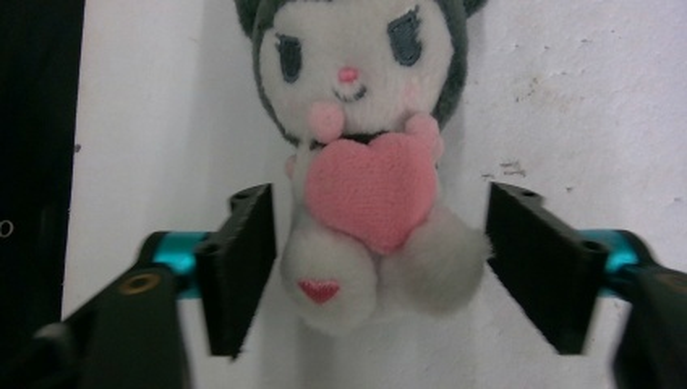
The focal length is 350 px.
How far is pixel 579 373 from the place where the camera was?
116mm

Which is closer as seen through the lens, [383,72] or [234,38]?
[383,72]

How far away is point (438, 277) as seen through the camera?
71 mm

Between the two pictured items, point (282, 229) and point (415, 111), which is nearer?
point (415, 111)

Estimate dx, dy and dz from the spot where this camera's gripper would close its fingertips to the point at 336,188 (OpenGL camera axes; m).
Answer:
(-0.010, 0.008, 0.039)

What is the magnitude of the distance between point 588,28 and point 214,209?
15.7cm

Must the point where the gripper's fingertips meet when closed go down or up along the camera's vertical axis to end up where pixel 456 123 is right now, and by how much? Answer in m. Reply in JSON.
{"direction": "up", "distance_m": 0.032}

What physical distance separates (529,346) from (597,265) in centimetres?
7.1

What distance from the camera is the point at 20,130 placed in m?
0.241

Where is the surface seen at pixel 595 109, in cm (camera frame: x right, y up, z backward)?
(9.4, 3.1, -12.9)

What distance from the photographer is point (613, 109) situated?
0.424 feet

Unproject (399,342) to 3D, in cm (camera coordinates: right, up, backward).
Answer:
(1.9, -5.0, -11.9)

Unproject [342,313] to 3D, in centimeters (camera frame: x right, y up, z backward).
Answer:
(0.0, -2.5, -7.4)

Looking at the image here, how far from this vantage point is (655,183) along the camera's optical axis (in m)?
0.125

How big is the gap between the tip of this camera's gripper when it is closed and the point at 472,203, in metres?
0.039

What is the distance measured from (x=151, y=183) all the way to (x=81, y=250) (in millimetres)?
33

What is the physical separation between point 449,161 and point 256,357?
9.6cm

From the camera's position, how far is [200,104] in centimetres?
13.2

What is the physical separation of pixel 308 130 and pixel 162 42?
0.303 ft

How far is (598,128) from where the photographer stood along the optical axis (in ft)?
0.421

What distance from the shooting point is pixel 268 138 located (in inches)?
5.11

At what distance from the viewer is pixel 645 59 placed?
13.2 centimetres

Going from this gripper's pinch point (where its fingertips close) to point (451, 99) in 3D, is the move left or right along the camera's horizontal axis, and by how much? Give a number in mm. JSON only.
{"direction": "right", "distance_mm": 19}

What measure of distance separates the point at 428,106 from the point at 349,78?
0.021m
